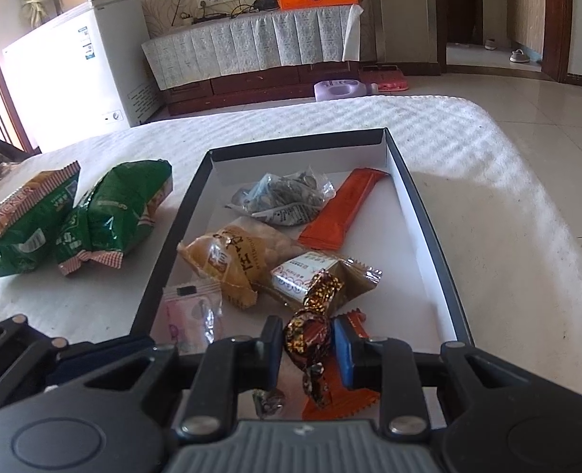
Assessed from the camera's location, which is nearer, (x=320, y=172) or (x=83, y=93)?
(x=320, y=172)

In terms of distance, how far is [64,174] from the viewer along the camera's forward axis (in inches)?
11.26

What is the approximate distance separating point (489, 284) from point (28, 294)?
39.9 centimetres

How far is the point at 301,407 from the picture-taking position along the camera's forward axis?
15.8 centimetres

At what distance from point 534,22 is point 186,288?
3.27 meters

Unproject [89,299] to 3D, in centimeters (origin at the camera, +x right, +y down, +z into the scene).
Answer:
(-17.0, 5.2, 25.9)

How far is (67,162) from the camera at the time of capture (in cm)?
52.7

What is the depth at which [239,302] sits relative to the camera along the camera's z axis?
0.665 feet

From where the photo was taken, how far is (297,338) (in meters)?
0.12

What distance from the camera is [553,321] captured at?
0.17 meters

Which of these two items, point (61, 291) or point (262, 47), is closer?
point (61, 291)

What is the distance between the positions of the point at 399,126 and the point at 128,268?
332 millimetres

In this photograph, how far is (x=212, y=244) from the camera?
8.31 inches

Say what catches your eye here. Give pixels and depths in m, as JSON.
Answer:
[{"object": "cloth-covered table", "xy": [513, 192], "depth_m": 0.263}, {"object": "shallow dark-rimmed tray", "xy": [423, 231], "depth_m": 0.208}, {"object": "seed pack", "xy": [285, 201], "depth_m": 0.265}, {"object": "brown-and-gold foil candy", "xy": [307, 332], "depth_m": 0.121}, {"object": "white fridge", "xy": [85, 69], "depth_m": 1.589}, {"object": "yellow pastry", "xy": [227, 259], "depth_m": 0.204}]

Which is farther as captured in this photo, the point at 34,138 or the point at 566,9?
the point at 34,138

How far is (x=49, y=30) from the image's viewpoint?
4.609 ft

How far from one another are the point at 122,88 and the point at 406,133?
1.87 meters

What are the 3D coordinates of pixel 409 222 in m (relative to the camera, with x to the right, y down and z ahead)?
(0.086, -0.010, 0.246)
